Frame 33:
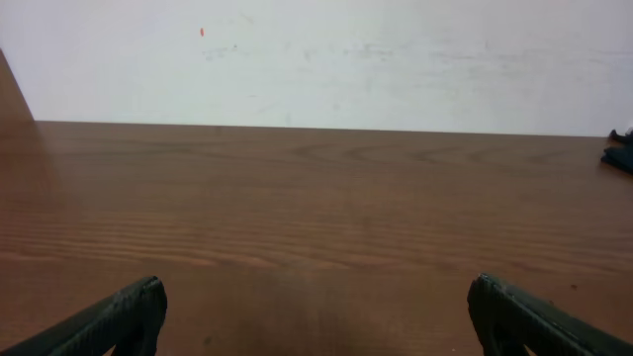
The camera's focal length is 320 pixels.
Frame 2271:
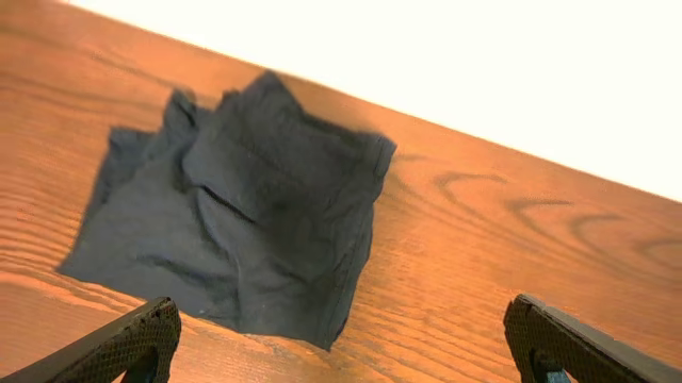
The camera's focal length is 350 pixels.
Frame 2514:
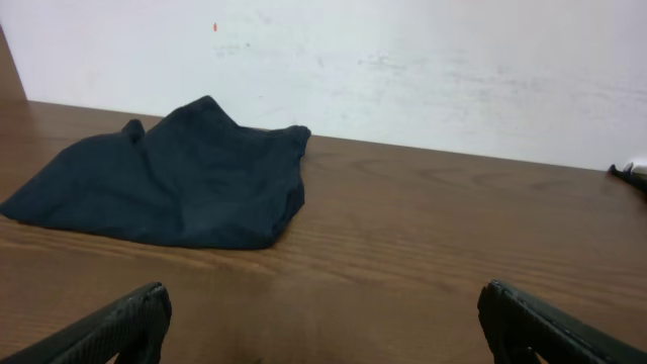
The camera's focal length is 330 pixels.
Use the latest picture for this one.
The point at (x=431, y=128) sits 24.2 inches from the camera.
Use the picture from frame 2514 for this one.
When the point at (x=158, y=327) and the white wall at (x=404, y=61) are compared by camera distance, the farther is the white wall at (x=404, y=61).
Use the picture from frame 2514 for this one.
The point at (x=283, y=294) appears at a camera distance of 11.9 inches.
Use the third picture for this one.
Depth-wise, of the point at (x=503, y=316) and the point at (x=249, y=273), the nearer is the point at (x=503, y=316).
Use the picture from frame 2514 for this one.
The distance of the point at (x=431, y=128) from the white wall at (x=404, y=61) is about 5.4 inches.
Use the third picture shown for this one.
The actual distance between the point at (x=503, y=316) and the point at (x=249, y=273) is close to 10.6 inches.
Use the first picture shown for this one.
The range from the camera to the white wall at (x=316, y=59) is 21.8 inches.
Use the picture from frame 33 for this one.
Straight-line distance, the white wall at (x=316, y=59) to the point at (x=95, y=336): 21.4 inches.
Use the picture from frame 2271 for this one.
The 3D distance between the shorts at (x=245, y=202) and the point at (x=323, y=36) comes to 9.0 inches.
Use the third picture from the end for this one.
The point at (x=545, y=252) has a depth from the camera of 13.7 inches.
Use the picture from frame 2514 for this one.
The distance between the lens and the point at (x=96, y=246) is 12.7 inches.
